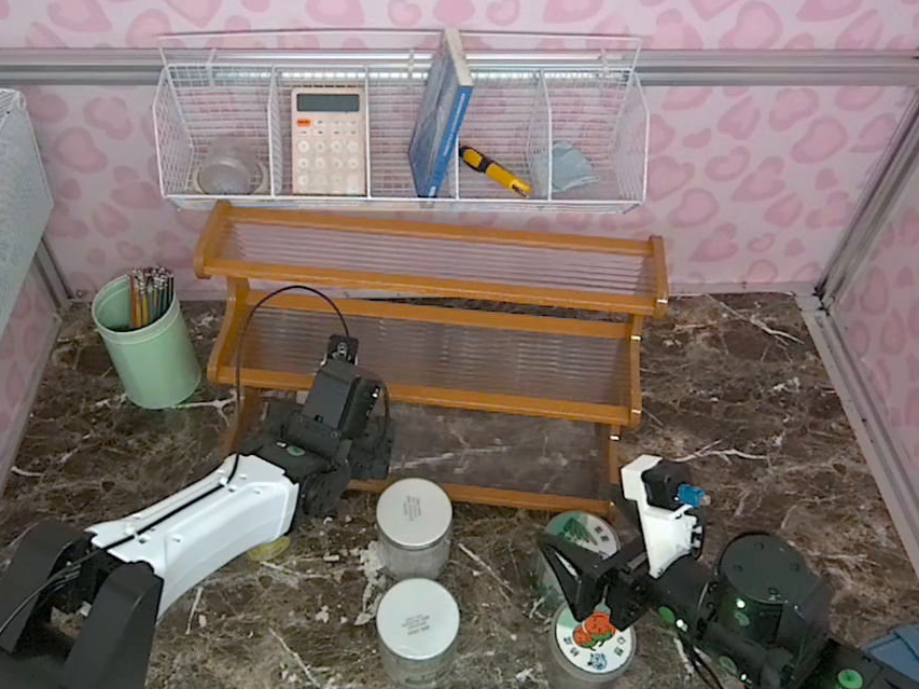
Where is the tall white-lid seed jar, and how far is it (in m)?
(415, 514), 0.881 m
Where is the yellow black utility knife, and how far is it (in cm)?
(471, 155), 100.0 cm
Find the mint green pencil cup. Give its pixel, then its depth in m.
(158, 367), 1.048 m
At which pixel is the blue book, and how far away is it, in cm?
(443, 115), 88.8 cm
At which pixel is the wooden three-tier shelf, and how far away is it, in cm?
(499, 369), 114.5 cm
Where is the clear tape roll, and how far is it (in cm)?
(223, 175), 98.0 cm
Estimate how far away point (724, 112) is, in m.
1.049
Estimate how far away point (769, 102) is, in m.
1.036
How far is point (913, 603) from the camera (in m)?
0.916
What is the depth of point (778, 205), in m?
1.160
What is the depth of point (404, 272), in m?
0.906
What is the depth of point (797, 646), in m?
0.556
